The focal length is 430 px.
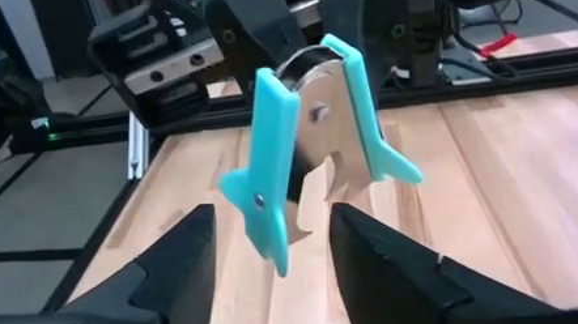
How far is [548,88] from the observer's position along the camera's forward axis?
0.556 meters

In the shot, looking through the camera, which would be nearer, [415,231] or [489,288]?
[489,288]

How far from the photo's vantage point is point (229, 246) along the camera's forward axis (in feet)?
1.311

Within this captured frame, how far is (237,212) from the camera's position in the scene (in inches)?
17.39

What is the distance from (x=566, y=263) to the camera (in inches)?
12.98

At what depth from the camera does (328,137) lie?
3.75 inches

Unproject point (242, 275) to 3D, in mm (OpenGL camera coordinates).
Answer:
(-41, -97, -365)

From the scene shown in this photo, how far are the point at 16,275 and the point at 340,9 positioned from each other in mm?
2271

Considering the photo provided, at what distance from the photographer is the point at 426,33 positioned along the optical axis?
0.530 metres

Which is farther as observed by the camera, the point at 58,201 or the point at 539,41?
the point at 58,201

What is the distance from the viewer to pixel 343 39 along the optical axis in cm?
13.4

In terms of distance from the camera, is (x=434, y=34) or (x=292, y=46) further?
(x=434, y=34)

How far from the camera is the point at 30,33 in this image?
3353mm

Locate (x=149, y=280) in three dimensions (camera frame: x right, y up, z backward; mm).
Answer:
(-22, -18, -64)

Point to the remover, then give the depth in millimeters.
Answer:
(313, 136), 92 millimeters

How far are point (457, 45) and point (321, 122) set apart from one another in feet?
1.922

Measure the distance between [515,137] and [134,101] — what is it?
0.421 metres

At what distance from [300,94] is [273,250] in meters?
0.036
